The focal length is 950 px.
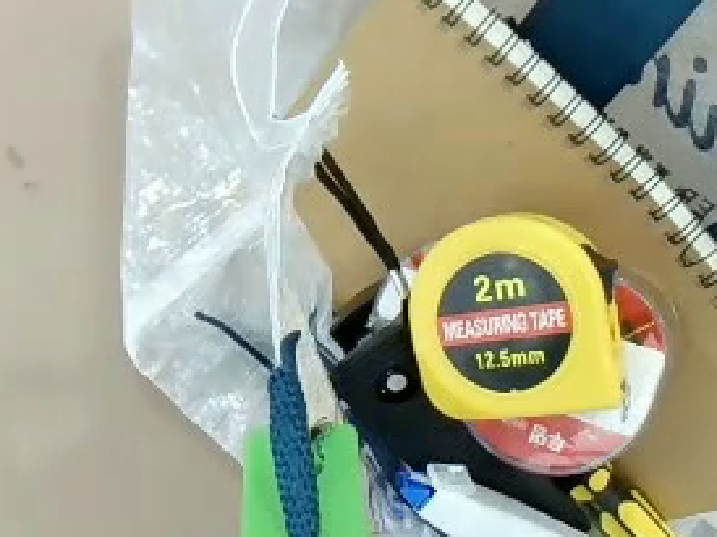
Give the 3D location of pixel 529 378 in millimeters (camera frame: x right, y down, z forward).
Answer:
(41, 26, 221)

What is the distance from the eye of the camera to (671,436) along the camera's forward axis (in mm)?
269

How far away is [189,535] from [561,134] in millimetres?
224

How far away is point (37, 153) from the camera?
14.46 inches

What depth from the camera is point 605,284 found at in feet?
0.730

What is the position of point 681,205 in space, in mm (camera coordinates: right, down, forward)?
(82, -16, 230)

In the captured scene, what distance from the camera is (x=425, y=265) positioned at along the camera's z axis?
0.739ft

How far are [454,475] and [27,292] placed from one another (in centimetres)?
19.5

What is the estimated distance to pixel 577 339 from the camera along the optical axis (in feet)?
0.715

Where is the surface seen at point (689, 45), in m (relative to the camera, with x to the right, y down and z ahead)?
(0.085, -0.057, 0.230)

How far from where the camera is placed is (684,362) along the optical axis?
0.251 metres

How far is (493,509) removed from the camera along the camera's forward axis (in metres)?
0.257

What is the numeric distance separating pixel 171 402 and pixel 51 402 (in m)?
0.048

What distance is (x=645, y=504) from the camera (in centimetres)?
28.7

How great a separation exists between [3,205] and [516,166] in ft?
0.724

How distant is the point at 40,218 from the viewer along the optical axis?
365 mm
